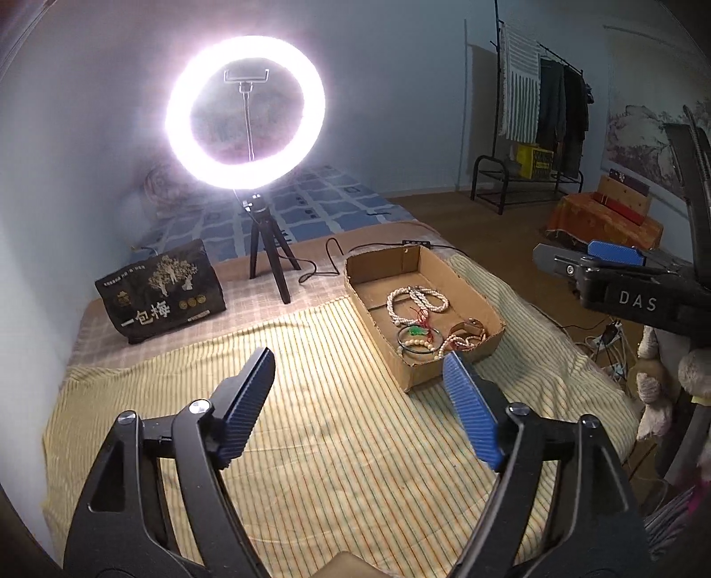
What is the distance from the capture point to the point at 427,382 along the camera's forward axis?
0.345 m

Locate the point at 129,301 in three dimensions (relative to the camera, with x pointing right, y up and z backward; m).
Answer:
(-0.405, -0.039, -0.366)

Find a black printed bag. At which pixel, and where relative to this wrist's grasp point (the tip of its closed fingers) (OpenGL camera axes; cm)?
[162,294], offset (-34.4, 1.0, -26.9)

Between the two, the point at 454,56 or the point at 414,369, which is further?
the point at 454,56

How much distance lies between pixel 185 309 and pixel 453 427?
470 mm

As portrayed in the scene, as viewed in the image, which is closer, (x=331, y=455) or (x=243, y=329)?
(x=331, y=455)

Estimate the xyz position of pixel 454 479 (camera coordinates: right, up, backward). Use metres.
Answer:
(0.110, -0.221, -0.230)

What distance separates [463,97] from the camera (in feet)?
5.569

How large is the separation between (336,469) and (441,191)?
2.220m

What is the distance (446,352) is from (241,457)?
0.314 meters

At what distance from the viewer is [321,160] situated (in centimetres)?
165.2

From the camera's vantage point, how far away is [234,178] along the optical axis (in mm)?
386

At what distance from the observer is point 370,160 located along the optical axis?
5.832 ft

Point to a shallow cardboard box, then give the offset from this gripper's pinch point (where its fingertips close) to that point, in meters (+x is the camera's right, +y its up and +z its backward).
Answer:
(382, 262), offset (0.052, 0.068, -0.394)

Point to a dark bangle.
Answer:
(402,345)

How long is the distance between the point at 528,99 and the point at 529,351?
2075 millimetres

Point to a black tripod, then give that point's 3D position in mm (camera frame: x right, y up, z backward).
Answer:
(275, 264), at (-148, 28, -490)

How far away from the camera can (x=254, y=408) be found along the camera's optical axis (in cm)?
8.6

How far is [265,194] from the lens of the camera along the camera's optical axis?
111.5cm

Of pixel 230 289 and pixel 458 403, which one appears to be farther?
pixel 230 289

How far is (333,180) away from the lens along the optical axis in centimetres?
127.5
